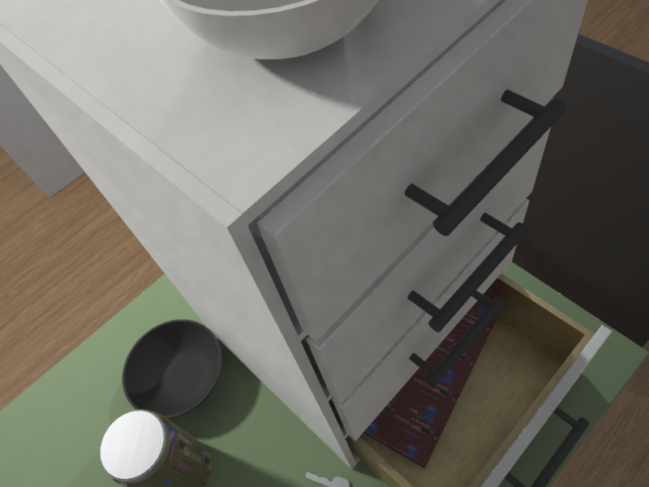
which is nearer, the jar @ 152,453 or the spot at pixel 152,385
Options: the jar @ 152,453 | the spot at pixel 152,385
the jar @ 152,453
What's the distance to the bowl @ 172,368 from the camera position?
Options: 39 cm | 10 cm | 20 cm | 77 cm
77 cm
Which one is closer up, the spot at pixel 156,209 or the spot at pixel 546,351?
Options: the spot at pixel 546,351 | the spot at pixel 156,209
the spot at pixel 156,209
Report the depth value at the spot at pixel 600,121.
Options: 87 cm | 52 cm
87 cm
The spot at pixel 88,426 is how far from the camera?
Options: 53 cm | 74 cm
74 cm
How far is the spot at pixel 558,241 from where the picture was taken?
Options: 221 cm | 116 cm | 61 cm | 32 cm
116 cm
